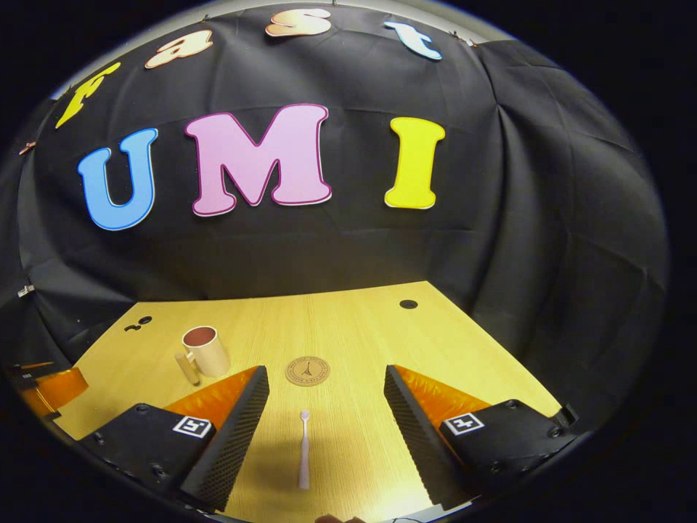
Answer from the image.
### Report the depth value at the surface at column 289, row 106.
About 17.8 inches

### How far does the camera sit from the surface at column 239, row 230?
About 22.4 inches

### Depth check: is the surface at column 459, row 398 in front of the surface at column 420, row 242 from the camera's point of view?
Yes

### Tell me by how much the surface at column 423, row 157 is farther from the camera than the surface at column 403, row 373.
About 18.4 inches

### What's the distance to the surface at column 346, row 184 from the camera position?
About 22.9 inches

### Estimate how far the surface at column 459, row 398 lies from the surface at column 239, row 230 in the physical scene.
About 24.3 inches

